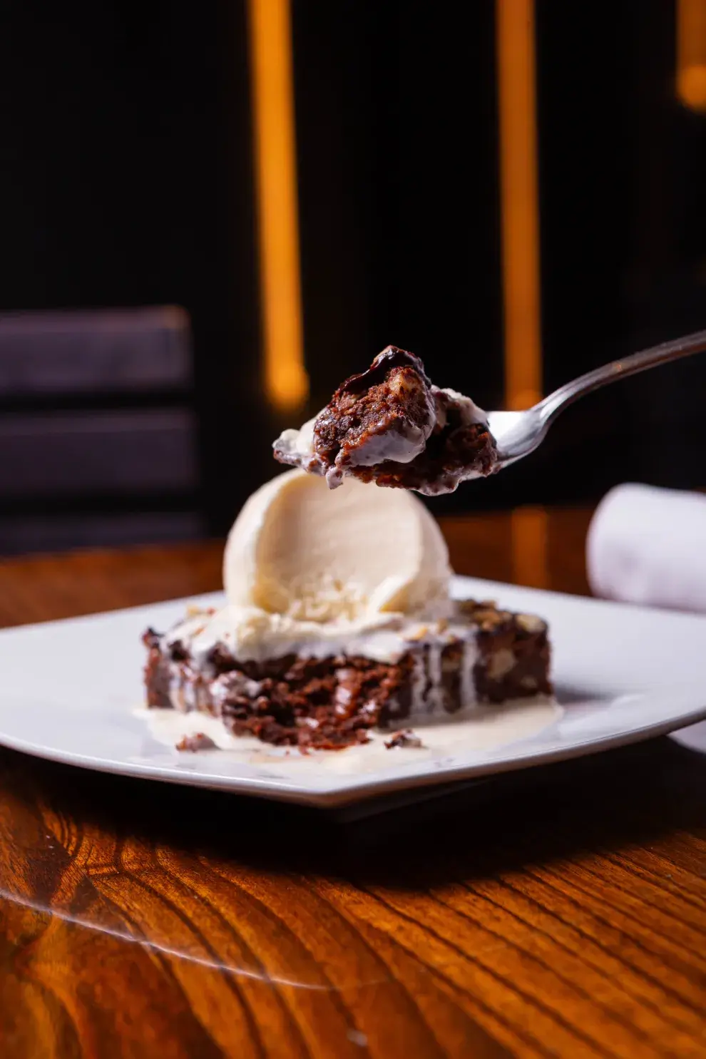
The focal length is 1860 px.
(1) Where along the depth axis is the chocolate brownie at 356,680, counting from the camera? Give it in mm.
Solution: 449 mm or so.
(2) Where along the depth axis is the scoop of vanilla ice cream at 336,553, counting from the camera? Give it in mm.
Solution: 484 mm or so.
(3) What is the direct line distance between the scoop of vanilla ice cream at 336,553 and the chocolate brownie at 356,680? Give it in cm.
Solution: 4.7 cm or so.
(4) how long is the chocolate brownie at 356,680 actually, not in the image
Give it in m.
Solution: It's about 0.097 m long.
